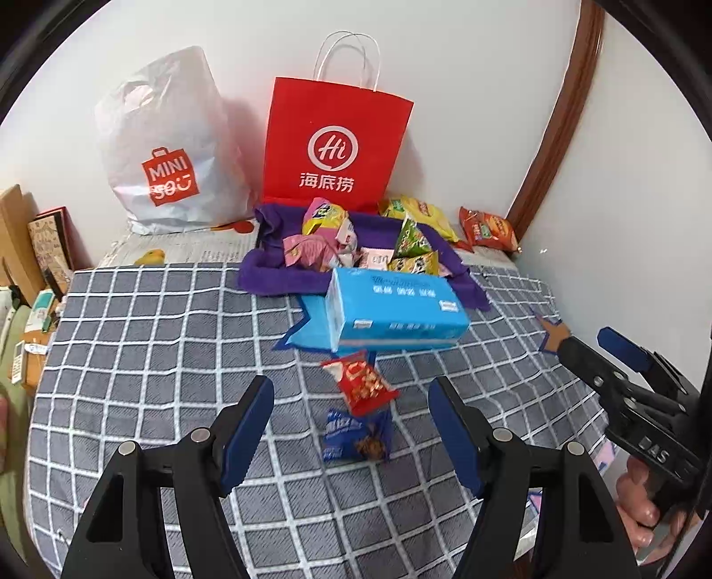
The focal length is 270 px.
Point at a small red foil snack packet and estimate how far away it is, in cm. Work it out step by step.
Pixel: (364, 386)
Edges: (345, 356), (377, 408)
Size in the image = sqrt((377 - 345)^2 + (408 - 356)^2) = 61 px
Physical size ≈ 5.9 cm
Depth = focal length * physical size / size in the image = 270 * 5.9 / 61 = 26.1 cm
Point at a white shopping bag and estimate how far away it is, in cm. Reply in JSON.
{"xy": [167, 141], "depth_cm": 27.4}
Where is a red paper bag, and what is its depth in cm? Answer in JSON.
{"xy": [334, 137], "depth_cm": 38.6}
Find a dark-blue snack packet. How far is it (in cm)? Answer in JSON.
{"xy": [357, 439], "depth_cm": 20.8}
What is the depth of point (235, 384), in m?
0.240
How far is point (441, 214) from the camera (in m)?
0.592
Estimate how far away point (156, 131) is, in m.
0.253
